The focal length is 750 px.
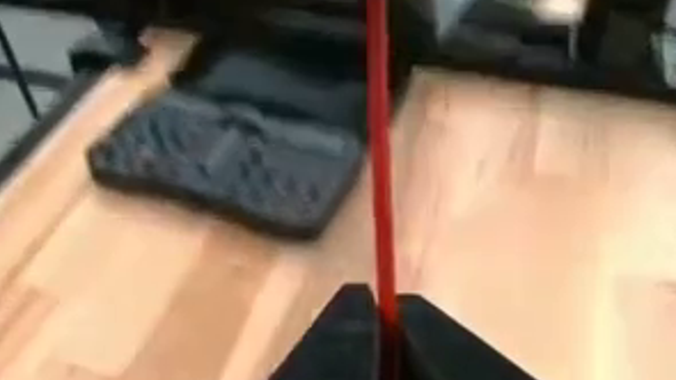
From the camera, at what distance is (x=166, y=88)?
1.662 feet

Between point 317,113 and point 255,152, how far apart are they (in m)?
0.069

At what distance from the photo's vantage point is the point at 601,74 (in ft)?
1.735

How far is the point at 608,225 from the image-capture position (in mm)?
436

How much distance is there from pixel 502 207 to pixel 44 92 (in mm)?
1646

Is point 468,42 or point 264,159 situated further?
point 468,42

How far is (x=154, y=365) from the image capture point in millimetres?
359

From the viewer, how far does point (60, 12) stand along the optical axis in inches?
24.25

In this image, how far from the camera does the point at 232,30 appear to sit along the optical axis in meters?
0.577

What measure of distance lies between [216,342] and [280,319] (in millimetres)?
35

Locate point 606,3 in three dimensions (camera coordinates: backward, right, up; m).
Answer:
(-0.507, 0.180, 0.126)

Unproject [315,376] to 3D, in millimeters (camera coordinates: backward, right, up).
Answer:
(-76, -2, -19)

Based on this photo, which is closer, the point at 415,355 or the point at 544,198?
the point at 415,355

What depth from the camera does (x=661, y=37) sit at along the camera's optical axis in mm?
516

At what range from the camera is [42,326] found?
1.232 feet

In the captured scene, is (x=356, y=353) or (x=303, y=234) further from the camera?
(x=303, y=234)

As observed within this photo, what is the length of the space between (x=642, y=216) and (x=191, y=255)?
0.864ft

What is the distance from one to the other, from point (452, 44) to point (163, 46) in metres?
0.223

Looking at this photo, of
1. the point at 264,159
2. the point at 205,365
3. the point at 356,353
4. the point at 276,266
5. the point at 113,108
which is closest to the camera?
the point at 356,353

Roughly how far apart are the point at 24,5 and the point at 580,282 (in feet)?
1.643

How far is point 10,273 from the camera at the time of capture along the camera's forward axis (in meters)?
0.401

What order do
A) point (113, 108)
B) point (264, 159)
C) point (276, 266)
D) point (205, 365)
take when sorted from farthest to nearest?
point (113, 108), point (264, 159), point (276, 266), point (205, 365)

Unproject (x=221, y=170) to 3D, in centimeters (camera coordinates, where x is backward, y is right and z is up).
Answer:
(-44.2, -7.0, 1.1)
